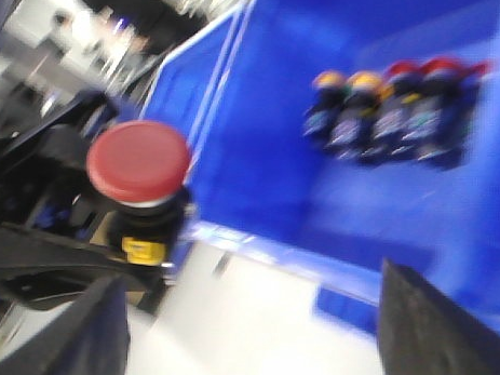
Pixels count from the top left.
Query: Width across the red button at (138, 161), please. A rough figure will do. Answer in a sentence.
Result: I'd estimate 4 centimetres.
